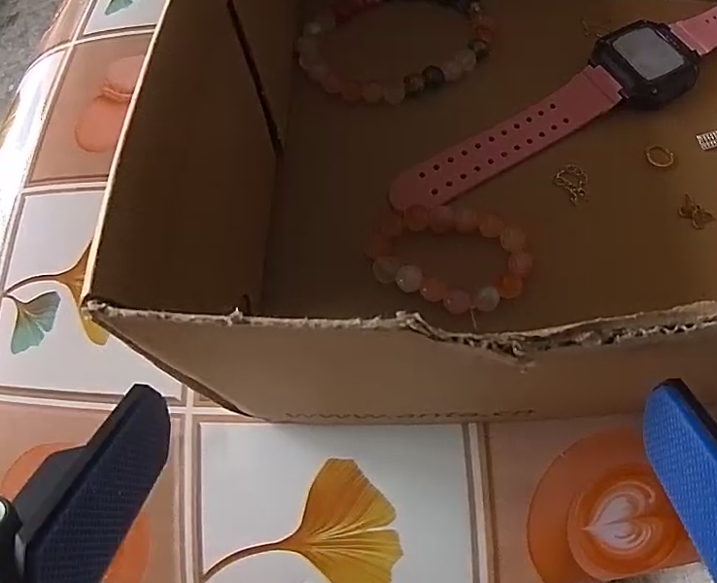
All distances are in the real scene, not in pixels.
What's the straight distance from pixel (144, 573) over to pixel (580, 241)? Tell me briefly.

Just about 20.5 centimetres.

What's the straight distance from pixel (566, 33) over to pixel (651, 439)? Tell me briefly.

Just about 22.0 centimetres.

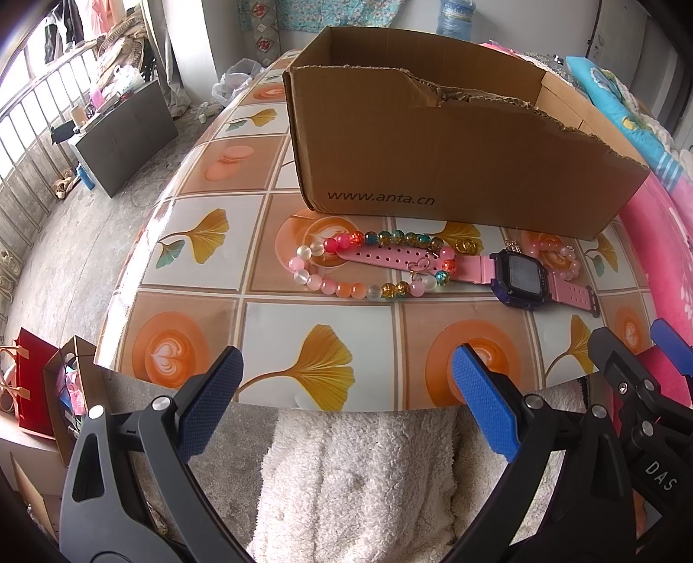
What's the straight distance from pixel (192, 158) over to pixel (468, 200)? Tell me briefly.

Just about 28.9 centimetres.

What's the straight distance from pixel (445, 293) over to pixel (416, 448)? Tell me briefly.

Just about 10.4 centimetres.

